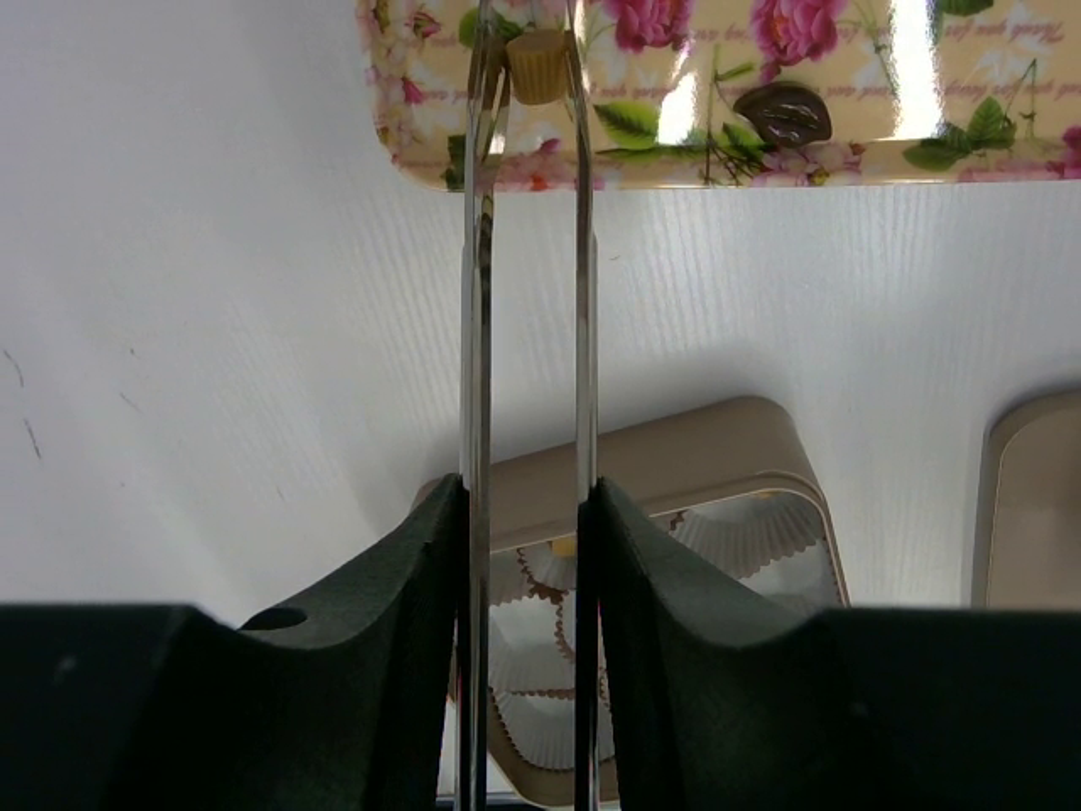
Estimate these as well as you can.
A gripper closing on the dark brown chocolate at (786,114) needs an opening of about 23 millimeters.
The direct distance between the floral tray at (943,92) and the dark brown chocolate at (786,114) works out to 51 millimeters.
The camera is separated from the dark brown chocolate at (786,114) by 214 millimeters.
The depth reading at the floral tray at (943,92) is 212 millimeters.
